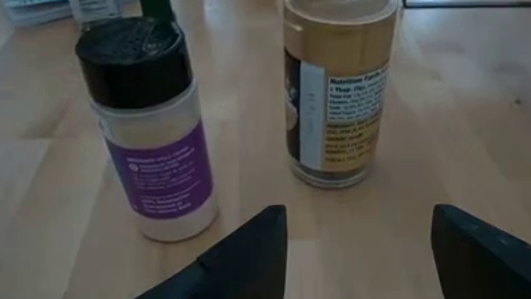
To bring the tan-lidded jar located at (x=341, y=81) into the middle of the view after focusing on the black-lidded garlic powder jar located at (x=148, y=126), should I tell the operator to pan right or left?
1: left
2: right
2
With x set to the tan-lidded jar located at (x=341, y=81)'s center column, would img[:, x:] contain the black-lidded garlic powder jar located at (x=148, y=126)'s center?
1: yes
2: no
2
